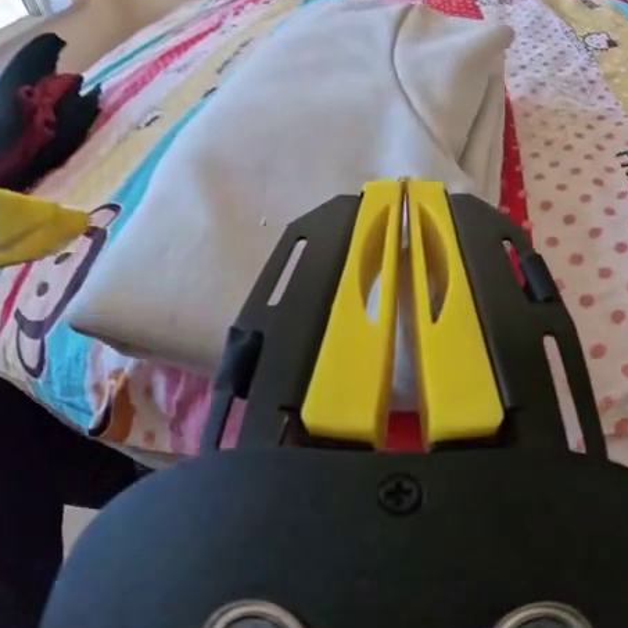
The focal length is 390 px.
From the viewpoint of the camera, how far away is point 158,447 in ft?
0.850

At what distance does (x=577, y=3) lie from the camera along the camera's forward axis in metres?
0.389

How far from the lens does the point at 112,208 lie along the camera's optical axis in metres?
0.427

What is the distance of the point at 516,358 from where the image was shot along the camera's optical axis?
2.68 inches

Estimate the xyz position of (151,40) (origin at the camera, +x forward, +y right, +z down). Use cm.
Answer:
(109.2, -62.5, -88.3)

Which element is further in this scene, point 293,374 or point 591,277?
point 591,277

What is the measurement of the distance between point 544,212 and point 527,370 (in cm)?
21.2

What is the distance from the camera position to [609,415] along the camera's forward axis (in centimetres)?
15.5

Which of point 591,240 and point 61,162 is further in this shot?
point 61,162

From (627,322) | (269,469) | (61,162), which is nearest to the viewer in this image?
(269,469)

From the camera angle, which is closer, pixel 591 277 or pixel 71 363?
pixel 591 277

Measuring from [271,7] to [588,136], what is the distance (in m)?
1.029

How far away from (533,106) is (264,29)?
2.381 ft

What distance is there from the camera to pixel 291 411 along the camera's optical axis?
72 mm

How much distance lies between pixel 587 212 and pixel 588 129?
111 mm

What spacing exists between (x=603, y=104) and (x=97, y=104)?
1.024 m

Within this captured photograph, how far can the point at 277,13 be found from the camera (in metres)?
0.812

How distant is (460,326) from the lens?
75mm

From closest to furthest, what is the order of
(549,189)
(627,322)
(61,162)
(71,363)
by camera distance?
(627,322) < (549,189) < (71,363) < (61,162)

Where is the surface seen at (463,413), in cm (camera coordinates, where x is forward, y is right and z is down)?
(6.5, 2.5, 1.8)

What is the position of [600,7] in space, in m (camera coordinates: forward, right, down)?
(0.358, 0.443, -0.458)

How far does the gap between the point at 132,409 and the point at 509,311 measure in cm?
26.7

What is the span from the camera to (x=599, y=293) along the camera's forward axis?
0.182 m
